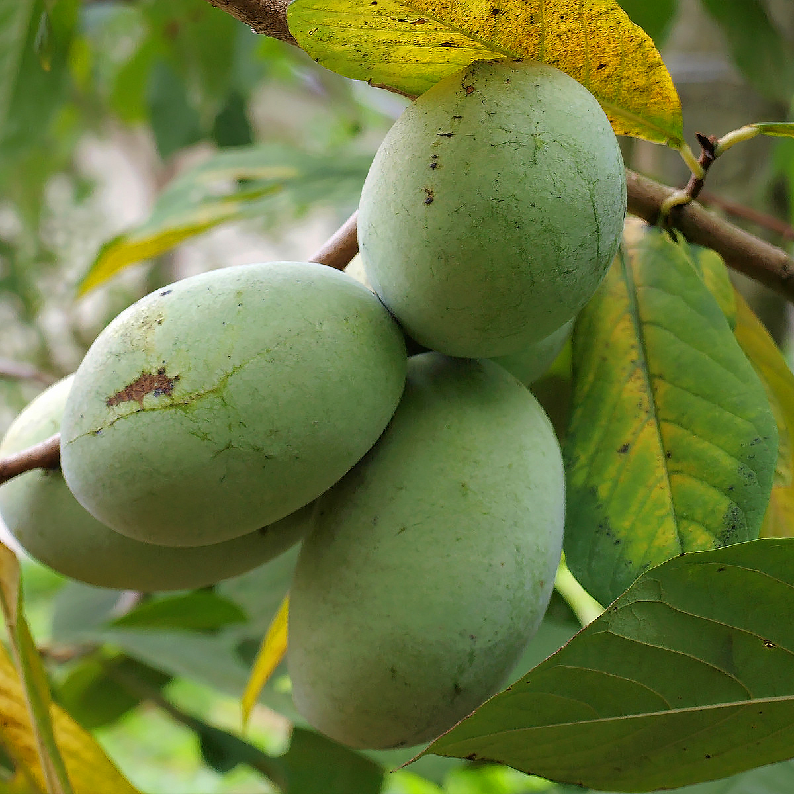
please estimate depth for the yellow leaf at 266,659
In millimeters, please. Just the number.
413

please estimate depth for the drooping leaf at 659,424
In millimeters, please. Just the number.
337

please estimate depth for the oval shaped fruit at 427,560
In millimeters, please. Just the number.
303

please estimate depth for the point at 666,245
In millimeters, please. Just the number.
355

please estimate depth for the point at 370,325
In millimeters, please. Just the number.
308

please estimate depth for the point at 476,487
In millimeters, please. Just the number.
309

